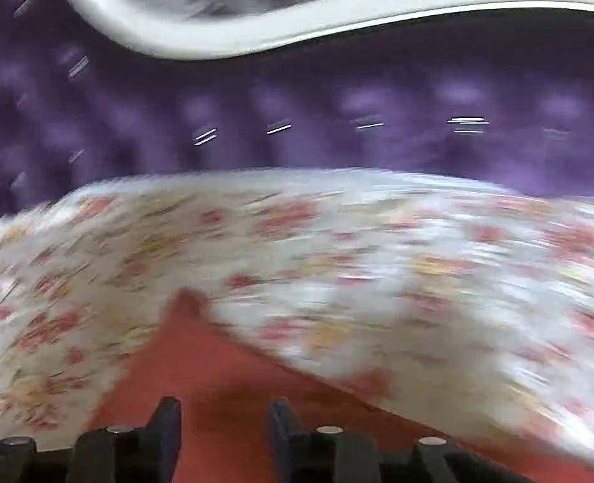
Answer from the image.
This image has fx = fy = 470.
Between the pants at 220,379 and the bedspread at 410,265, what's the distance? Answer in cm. 15.7 cm
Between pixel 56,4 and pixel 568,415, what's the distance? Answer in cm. 64.7 cm
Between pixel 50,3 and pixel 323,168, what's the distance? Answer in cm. 40.0 cm
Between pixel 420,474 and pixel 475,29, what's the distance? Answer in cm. 39.0 cm
